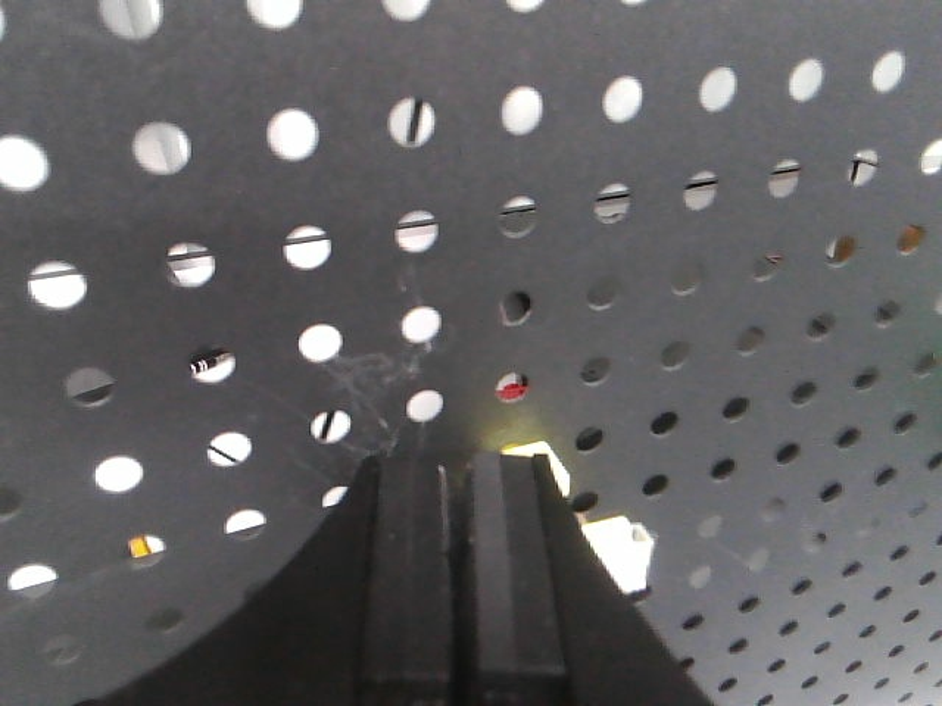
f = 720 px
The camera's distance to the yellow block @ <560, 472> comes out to 140 mm.
